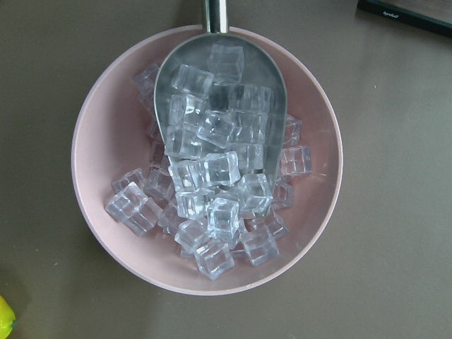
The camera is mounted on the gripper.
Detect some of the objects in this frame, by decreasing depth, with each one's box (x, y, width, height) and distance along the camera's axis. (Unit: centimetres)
yellow lemon: [0, 295, 16, 44]; 30.5 cm
clear ice cube: [112, 167, 33, 27]; 28.7 cm
clear ice cube: [283, 114, 19, 34]; 28.7 cm
clear ice cube: [280, 145, 31, 31]; 28.5 cm
clear ice cube: [143, 170, 31, 31]; 28.2 cm
clear ice cube: [249, 208, 40, 32]; 27.3 cm
pink bowl: [71, 25, 272, 270]; 27.3 cm
clear ice cube: [105, 182, 43, 40]; 27.0 cm
clear ice cube: [240, 225, 40, 41]; 26.5 cm
clear ice cube: [194, 239, 40, 41]; 26.1 cm
clear ice cube: [174, 218, 36, 36]; 26.0 cm
clear ice cube: [176, 188, 39, 31]; 25.4 cm
clear ice cube: [169, 94, 37, 33]; 25.2 cm
clear ice cube: [231, 109, 37, 35]; 25.1 cm
clear ice cube: [196, 109, 38, 39]; 25.0 cm
clear ice cube: [172, 64, 42, 34]; 25.0 cm
clear ice cube: [229, 84, 44, 29]; 25.0 cm
clear ice cube: [237, 174, 36, 39]; 24.7 cm
clear ice cube: [200, 151, 41, 36]; 24.6 cm
clear ice cube: [207, 44, 37, 39]; 24.4 cm

